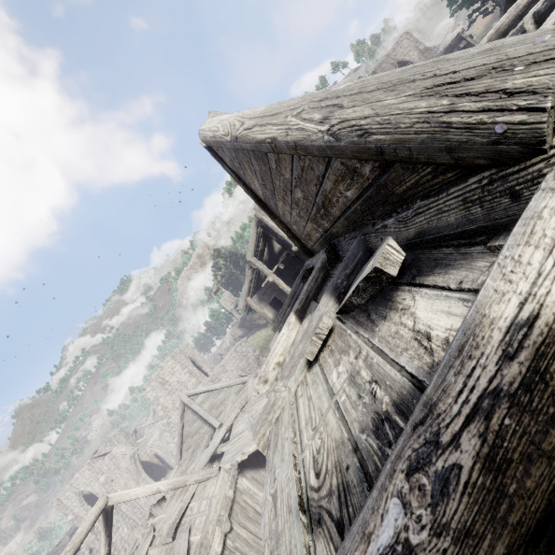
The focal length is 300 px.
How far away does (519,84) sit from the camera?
900mm

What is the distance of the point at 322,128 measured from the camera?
73.3 inches

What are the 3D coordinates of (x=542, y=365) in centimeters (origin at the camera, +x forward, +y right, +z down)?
(73, 63, 21)

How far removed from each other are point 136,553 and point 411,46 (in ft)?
136

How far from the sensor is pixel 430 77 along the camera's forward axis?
3.92 ft

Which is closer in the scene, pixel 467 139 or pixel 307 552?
pixel 467 139

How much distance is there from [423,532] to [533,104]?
47.8 inches

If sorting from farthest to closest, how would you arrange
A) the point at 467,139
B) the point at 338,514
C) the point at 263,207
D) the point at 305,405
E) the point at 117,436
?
the point at 117,436, the point at 263,207, the point at 305,405, the point at 338,514, the point at 467,139

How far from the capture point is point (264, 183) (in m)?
4.75

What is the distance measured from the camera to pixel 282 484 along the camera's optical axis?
6.22 ft

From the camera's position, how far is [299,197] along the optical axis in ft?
12.9

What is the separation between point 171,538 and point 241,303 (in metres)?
12.5

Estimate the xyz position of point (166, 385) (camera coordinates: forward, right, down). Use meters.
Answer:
(30.27, -11.12, 10.77)

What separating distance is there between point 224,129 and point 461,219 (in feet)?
10.5

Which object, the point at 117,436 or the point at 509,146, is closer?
the point at 509,146

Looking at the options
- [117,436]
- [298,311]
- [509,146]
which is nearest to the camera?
[509,146]

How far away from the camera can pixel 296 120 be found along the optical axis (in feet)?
6.95

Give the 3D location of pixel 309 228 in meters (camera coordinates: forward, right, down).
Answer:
(5.48, 0.59, -0.92)

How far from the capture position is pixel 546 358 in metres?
0.73

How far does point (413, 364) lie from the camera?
1.33 metres

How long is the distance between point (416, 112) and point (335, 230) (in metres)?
2.88

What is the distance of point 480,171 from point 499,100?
33cm

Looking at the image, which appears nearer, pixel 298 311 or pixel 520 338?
pixel 520 338
